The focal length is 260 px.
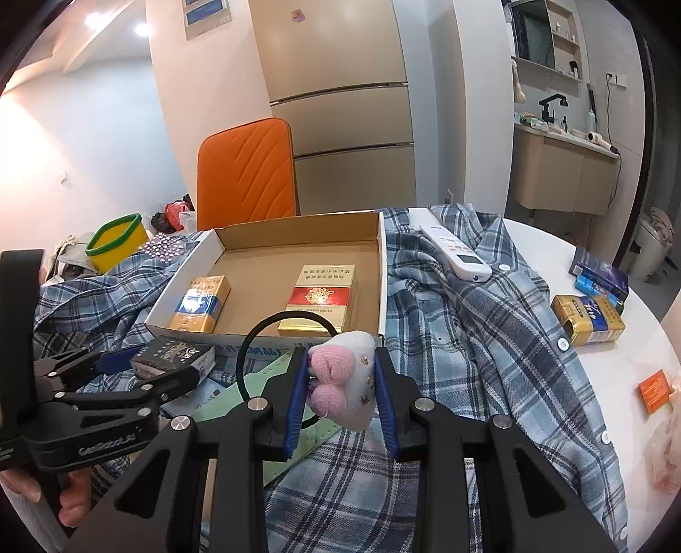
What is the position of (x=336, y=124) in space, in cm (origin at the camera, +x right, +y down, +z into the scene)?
(-1.6, -60.3, 83.9)

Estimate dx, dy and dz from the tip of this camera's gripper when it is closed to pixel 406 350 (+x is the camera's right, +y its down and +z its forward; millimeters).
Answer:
(53, 15, 74)

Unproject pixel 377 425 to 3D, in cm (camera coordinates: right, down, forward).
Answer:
(2.5, 9.4, 15.9)

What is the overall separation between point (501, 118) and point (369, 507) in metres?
1.26

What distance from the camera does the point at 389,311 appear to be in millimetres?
238

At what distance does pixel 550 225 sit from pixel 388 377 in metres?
2.12

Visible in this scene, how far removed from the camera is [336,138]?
0.88m

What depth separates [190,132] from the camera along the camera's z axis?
1.26 m

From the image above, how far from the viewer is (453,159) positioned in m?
1.10

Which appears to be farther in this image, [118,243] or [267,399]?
[118,243]

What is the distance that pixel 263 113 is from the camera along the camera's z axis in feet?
3.98

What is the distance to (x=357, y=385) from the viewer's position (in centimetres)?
10.1

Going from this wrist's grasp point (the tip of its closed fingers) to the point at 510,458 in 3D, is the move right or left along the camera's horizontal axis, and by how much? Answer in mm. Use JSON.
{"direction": "right", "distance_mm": 43}

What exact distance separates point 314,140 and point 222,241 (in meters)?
0.73

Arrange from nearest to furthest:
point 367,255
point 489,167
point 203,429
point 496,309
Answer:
point 203,429
point 496,309
point 367,255
point 489,167

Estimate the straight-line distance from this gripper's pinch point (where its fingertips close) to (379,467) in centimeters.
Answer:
8.3

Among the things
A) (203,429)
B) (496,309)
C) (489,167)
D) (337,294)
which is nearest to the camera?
(203,429)

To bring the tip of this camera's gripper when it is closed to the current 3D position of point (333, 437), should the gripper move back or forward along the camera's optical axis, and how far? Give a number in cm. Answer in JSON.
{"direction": "forward", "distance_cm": 3.1}

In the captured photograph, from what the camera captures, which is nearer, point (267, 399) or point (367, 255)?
point (267, 399)

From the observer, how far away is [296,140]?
0.89 meters

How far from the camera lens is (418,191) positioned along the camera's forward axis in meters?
1.49

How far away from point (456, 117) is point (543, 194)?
0.58 meters

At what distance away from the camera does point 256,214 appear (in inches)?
24.42

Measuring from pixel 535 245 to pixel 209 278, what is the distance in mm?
433

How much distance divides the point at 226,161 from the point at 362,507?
728 millimetres

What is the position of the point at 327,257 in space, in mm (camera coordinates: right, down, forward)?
(-15, -36, 315)
